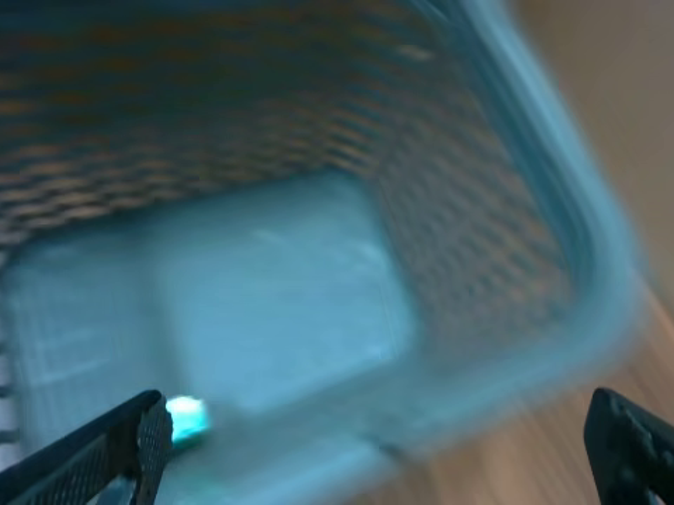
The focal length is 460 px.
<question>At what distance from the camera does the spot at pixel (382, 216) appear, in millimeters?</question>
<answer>500 millimeters</answer>
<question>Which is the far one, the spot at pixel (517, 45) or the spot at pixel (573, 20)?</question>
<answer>the spot at pixel (573, 20)</answer>
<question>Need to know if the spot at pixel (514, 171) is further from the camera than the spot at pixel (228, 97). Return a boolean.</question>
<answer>false</answer>
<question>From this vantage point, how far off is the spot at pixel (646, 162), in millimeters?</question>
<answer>537 millimeters</answer>
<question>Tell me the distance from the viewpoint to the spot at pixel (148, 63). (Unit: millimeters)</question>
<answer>315 millimeters</answer>
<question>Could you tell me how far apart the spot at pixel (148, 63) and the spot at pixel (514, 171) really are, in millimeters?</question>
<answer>254 millimeters</answer>
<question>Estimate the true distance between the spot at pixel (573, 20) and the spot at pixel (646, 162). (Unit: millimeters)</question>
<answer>209 millimeters</answer>
